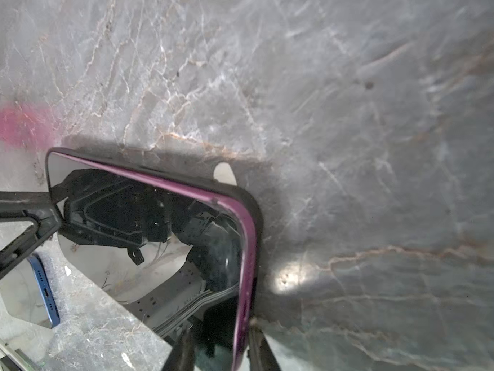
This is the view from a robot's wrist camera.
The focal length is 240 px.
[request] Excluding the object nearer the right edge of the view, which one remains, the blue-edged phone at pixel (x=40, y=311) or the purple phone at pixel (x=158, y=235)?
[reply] the blue-edged phone
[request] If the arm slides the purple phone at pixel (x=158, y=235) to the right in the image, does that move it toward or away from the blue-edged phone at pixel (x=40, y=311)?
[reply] away from
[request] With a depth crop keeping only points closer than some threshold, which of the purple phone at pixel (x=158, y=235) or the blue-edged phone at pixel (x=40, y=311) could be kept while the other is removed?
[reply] the purple phone
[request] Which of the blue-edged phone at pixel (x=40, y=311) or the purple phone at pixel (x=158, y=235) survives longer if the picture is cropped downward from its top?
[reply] the blue-edged phone
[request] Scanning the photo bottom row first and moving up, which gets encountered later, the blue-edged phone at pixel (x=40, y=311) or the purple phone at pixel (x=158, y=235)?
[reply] the purple phone
